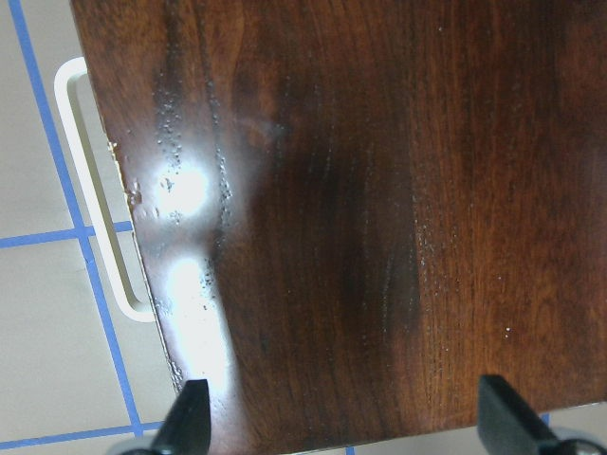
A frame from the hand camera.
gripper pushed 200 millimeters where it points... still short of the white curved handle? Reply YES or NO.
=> NO
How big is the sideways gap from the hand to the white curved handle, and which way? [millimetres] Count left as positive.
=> +146
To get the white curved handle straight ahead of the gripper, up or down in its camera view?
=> up
